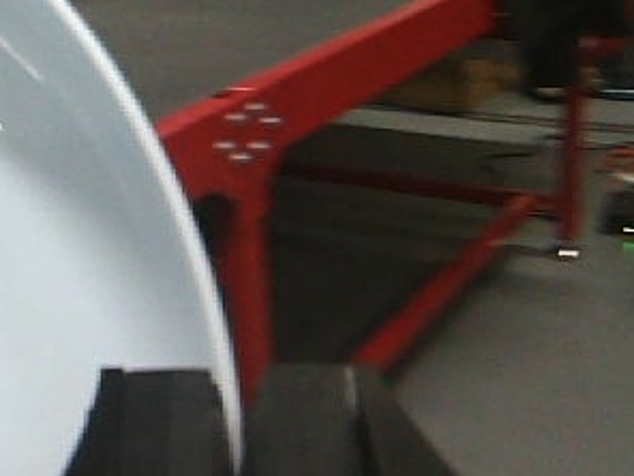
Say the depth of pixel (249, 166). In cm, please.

121.7

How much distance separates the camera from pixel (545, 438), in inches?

75.1

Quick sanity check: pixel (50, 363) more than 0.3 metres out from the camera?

no

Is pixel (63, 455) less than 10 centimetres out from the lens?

no

